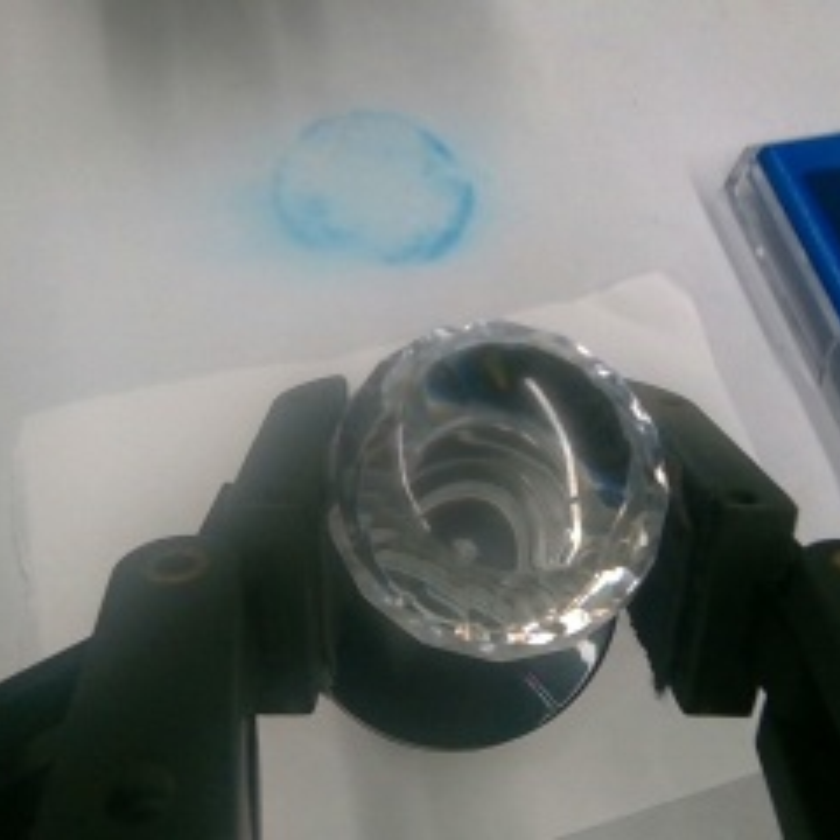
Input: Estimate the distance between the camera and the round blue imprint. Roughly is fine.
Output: 184 millimeters
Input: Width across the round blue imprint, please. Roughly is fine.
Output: 47 millimeters
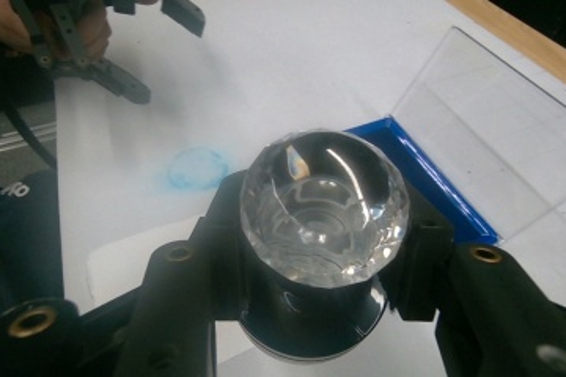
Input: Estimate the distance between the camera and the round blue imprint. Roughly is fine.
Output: 279 millimeters
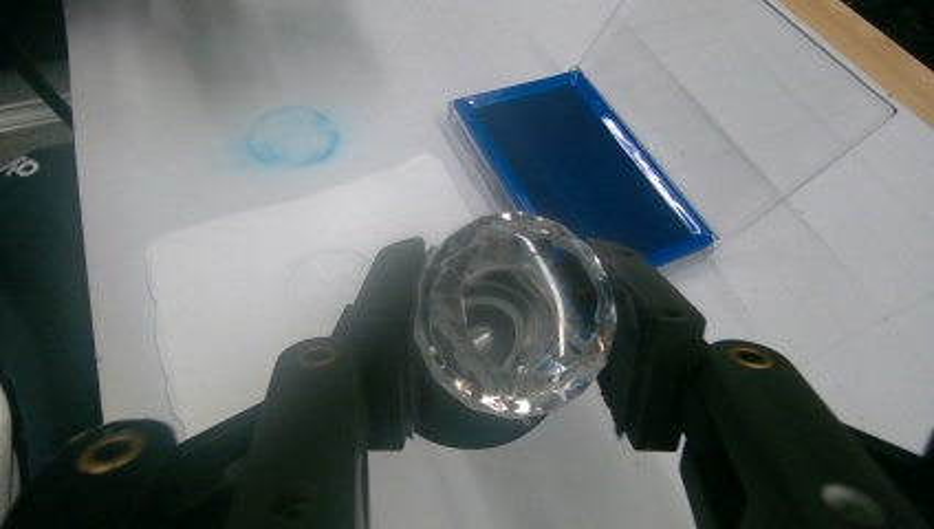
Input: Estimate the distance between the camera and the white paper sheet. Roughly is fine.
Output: 219 millimeters
